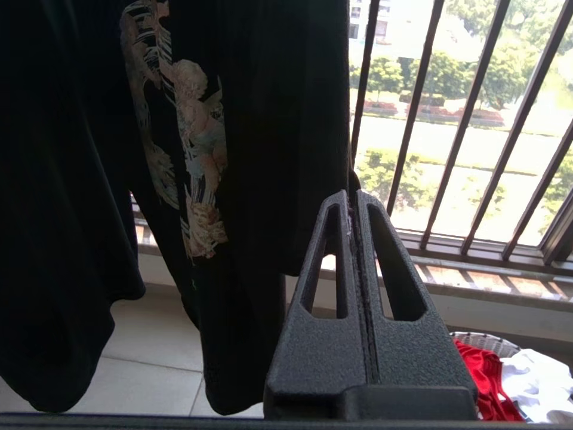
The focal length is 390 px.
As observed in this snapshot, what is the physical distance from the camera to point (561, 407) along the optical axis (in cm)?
76.1

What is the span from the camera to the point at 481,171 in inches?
39.63

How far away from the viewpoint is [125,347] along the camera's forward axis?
1.26m

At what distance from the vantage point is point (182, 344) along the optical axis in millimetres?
1266

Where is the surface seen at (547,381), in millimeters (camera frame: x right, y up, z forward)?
(573, -365, 814)

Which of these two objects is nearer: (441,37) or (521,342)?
(441,37)

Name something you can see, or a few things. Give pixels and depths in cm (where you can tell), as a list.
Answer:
- white T-shirt (537, 381): 81.8 cm
- garment (486, 381)

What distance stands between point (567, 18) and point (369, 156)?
508 millimetres

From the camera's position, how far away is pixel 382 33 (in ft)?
2.73

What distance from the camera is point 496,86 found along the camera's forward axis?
33.77 inches

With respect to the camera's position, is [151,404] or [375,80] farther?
[151,404]

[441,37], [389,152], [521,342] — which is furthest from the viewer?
[521,342]

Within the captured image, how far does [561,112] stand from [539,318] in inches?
25.01

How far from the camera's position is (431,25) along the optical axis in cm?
79.9

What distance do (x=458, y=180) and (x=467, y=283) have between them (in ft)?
1.03

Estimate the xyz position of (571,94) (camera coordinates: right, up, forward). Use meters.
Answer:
(0.645, 0.273, 0.841)

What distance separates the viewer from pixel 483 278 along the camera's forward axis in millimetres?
1129

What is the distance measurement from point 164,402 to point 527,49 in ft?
4.22
